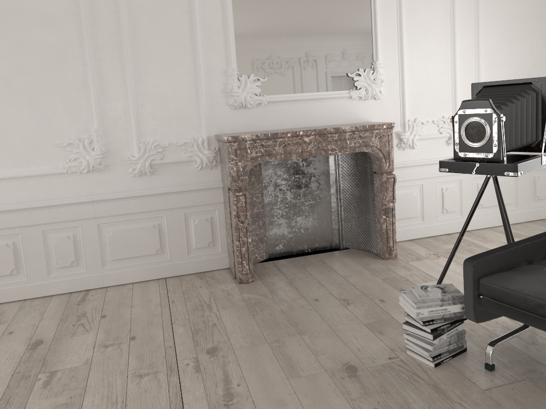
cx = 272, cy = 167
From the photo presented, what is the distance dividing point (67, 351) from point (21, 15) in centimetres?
257

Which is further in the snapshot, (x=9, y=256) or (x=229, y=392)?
(x=9, y=256)

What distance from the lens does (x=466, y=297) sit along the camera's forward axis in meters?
2.50

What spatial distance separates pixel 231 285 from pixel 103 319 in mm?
1022

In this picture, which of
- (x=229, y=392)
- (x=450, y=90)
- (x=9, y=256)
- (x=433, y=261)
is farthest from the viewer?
(x=450, y=90)

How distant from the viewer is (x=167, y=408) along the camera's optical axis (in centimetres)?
234

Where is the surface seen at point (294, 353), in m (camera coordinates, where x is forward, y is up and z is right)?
(2.78, -1.10, 0.12)

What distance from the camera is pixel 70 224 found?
396 cm

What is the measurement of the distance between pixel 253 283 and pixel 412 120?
89.2 inches

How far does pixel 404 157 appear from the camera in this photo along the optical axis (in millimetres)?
4735

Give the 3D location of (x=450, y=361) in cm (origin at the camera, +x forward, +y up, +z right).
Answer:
(258, -107, 97)

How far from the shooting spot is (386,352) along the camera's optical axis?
272 centimetres

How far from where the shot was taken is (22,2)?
3.70 m

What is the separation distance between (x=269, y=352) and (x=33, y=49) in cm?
294

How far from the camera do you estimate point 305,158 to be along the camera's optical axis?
4.57 meters

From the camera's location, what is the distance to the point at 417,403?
2.25 m

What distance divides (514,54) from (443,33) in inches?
35.0

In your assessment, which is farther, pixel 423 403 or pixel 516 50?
pixel 516 50

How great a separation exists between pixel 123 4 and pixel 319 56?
1765 millimetres

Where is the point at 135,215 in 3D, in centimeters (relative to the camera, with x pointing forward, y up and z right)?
(409, -42, -119)

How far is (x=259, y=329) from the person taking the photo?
10.2 ft

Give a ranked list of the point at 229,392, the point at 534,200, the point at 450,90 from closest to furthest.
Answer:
1. the point at 229,392
2. the point at 450,90
3. the point at 534,200

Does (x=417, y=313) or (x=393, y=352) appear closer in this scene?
(x=417, y=313)
